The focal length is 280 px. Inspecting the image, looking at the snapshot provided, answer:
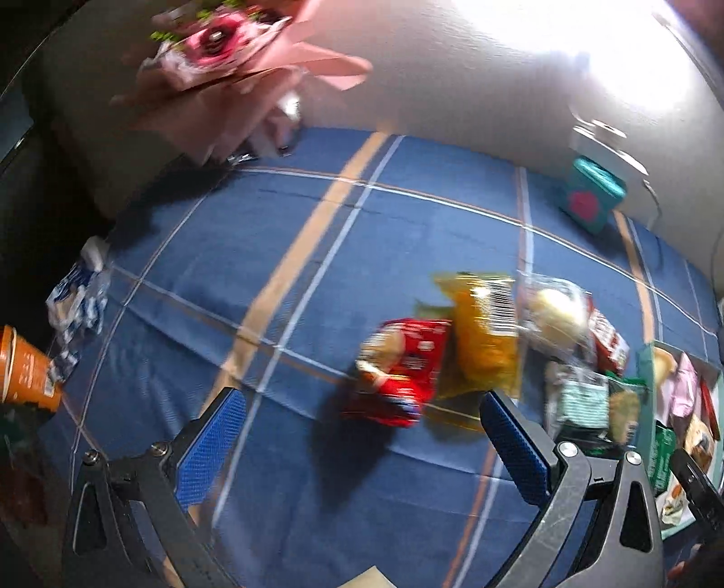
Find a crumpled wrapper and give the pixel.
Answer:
(75, 294)

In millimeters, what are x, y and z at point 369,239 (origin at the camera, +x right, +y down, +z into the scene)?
(9, -73, 276)

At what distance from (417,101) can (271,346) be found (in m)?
0.390

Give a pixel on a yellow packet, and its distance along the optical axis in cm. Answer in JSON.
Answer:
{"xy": [487, 335], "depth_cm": 17.9}

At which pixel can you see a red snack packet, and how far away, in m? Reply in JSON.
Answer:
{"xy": [401, 369], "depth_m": 0.177}

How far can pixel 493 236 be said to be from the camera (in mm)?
272

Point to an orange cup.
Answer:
[25,371]

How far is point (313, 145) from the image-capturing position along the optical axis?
37.7 cm

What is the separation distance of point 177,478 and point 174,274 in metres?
0.291

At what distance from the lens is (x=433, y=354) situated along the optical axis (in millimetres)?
173

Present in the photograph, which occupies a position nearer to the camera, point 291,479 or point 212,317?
point 291,479

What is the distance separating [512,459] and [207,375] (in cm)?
23.5

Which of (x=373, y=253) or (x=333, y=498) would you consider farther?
(x=373, y=253)

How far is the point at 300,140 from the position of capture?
1.277 feet

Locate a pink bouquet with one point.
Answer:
(235, 73)

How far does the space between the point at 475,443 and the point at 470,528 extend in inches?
2.81

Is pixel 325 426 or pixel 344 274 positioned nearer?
pixel 325 426

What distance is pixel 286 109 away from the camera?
0.249 metres

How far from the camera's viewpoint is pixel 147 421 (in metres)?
0.194

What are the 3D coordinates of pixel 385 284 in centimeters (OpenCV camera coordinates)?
(2.2, -2.4, 25.0)

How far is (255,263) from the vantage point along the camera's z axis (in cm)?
27.0

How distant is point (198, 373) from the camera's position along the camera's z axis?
217 mm
